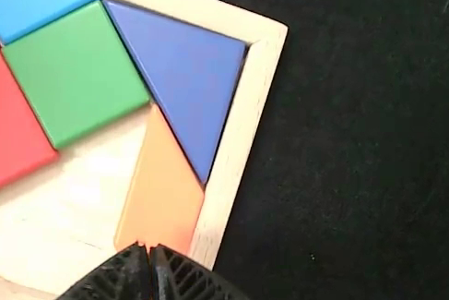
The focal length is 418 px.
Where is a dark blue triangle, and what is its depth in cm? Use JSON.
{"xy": [183, 72], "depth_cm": 14.1}
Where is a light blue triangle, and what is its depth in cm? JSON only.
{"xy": [32, 6], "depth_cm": 13.7}
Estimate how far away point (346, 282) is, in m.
0.16
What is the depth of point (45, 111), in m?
0.14
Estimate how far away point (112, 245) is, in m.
0.15
